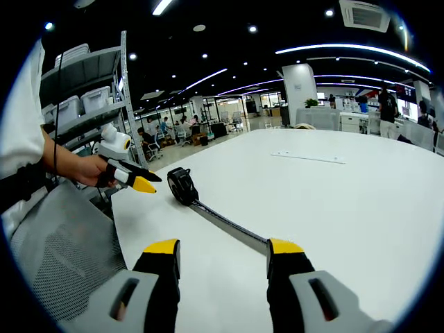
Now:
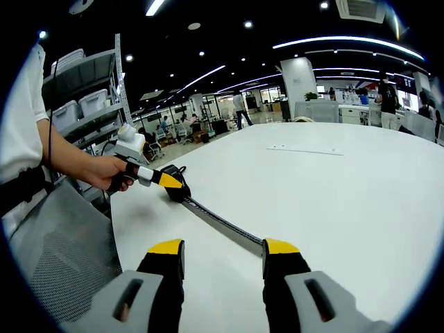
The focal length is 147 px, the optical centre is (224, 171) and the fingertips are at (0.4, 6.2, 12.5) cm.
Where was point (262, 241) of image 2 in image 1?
[266, 241]
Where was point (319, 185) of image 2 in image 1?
[323, 192]
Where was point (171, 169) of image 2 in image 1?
[179, 172]
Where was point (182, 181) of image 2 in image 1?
[190, 184]
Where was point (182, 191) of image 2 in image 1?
[189, 195]
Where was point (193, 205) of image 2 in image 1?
[202, 208]
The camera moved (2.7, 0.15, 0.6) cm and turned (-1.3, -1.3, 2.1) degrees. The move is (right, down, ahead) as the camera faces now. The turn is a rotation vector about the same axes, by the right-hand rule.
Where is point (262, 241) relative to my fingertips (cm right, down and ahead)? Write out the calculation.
Same point in image 1: (266, 241)
Lens distortion: too large to triangulate
Depth ≈ 18.0 cm
Right of the camera ≈ 5.2 cm
Down from the camera ≈ 9.5 cm
From the fingertips = (right, down, depth) − fingertips = (5.2, 9.5, 18.0) − (0.4, 6.2, 12.5) = (4.8, 3.3, 5.5) cm
Between the fingers? no
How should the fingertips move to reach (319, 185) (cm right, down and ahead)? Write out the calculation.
Same point in image 1: (323, 192)
Lens distortion: too large to triangulate
Depth ≈ 26.5 cm
Right of the camera ≈ 20.3 cm
Down from the camera ≈ 2.9 cm
From the fingertips = (right, down, depth) − fingertips = (20.3, 2.9, 26.5) − (0.4, 6.2, 12.5) = (19.9, -3.3, 14.0) cm
Between the fingers? no
